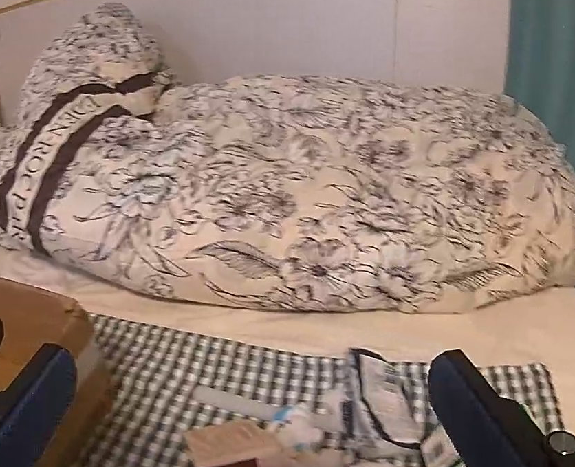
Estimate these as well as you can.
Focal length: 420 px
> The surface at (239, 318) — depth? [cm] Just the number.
61.4
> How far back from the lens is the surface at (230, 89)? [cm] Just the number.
84.6
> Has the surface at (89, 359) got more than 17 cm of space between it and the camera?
yep
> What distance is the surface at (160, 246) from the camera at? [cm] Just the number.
60.7
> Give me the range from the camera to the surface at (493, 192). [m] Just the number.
0.637
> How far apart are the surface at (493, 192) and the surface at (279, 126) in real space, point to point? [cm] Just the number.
40.0
